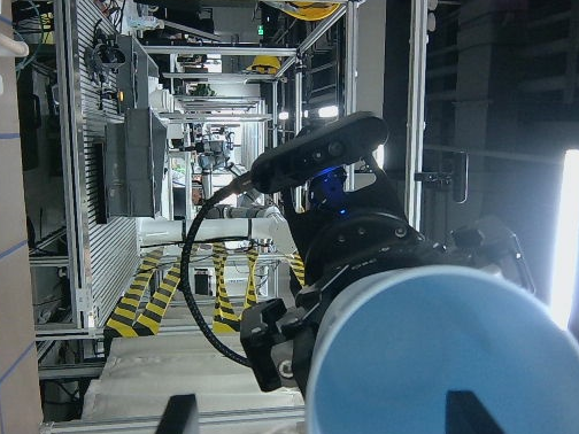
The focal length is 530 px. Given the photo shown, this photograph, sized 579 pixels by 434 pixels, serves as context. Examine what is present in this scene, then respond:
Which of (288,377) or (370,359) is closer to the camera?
(370,359)

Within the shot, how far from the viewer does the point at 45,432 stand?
4.187ft

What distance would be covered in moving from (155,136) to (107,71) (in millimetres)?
310

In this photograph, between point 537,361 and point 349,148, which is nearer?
point 537,361

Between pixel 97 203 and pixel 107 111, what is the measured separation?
15.09 inches

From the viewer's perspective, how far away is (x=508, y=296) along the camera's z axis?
176 mm

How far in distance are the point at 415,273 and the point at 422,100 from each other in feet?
3.821

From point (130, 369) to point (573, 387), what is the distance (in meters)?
3.160

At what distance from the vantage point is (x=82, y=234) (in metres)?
1.775

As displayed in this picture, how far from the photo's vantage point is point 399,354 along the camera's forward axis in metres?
0.197

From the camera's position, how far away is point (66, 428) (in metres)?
1.315

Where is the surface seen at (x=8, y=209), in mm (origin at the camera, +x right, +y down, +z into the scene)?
(-589, -16, 1106)

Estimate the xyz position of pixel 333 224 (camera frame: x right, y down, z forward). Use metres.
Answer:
(0.025, 0.004, 0.301)

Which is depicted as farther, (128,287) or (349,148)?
(128,287)

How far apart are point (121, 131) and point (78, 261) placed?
49.2 cm

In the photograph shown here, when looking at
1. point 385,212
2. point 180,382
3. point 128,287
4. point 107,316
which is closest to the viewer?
point 385,212

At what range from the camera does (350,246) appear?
0.300 m

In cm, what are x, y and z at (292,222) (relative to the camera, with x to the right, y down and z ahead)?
(0.2, 0.3, 33.1)

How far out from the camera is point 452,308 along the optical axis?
0.613 ft

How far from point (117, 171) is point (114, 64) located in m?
0.439

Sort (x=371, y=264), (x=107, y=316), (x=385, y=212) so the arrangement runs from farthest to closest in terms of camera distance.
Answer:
(x=107, y=316), (x=385, y=212), (x=371, y=264)

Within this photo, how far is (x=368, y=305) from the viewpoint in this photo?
0.190 metres

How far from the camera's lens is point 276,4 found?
72.87 inches
